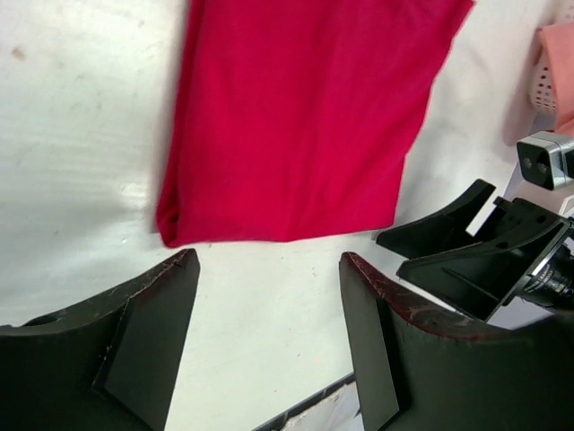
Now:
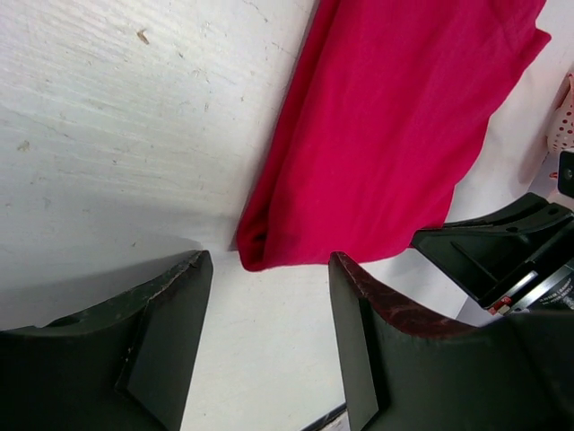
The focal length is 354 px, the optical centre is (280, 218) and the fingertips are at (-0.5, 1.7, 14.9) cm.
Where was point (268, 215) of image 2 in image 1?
[178, 199]
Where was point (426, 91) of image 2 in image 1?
[335, 66]
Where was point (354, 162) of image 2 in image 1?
[269, 140]
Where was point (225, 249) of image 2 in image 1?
[147, 231]
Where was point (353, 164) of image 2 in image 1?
[269, 142]
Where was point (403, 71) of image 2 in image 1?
[302, 50]
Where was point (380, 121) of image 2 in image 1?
[290, 100]
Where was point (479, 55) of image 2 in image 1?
[396, 25]
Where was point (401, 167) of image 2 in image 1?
[331, 141]
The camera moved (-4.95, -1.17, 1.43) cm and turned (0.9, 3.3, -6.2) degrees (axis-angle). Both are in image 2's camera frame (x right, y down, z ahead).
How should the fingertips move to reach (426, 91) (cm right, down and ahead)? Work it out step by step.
Match in image 1: (335, 66)
Lens distortion: small
Corrected for the turn = (335, 66) rotated by (-0.9, -3.3, 6.2) degrees = (330, 79)
Disparity in x = 330 − 426 = -96 px
Pixels from centre = 330 − 280 = 50 px
Depth = (focal length × move right − pixels from centre × move ahead) / disparity = (354 × (-4.95) − 50 × 1.43) / (-96) = (-1752.3 − 71.5) / (-96) = -1823.8 / (-96) = 19.0 cm
Right of the camera = (x − centre x) × depth / focal length = (426 − 280) × 19.0 / 354 = 7.8 cm
Down from the camera = (y − centre y) × depth / focal length = (91 − 218) × 19.0 / 354 = -6.8 cm
Offset = (right, down, depth) − fingertips = (7.8, -6.8, 19.0) − (-0.5, 1.7, 14.9) = (8.3, -8.5, 4.1) cm
Between the fingers? no
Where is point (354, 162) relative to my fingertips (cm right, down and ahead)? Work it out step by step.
Match in image 1: (269, 140)
Lens distortion: small
Corrected for the turn = (269, 140) rotated by (-0.9, -3.3, 6.2) degrees = (257, 144)
Disparity in x = 257 − 354 = -97 px
Pixels from centre = 257 − 280 = -23 px
Depth = (focal length × move right − pixels from centre × move ahead) / disparity = (354 × (-4.95) − (-23) × 1.43) / (-97) = (-1752.3 − (-32.89)) / (-97) = -1719.41 / (-97) = 17.7 cm
Right of the camera = (x − centre x) × depth / focal length = (354 − 280) × 17.7 / 354 = 3.7 cm
Down from the camera = (y − centre y) × depth / focal length = (162 − 218) × 17.7 / 354 = -2.8 cm
Offset = (right, down, depth) − fingertips = (3.7, -2.8, 17.7) − (-0.5, 1.7, 14.9) = (4.2, -4.5, 2.8) cm
Between the fingers? no
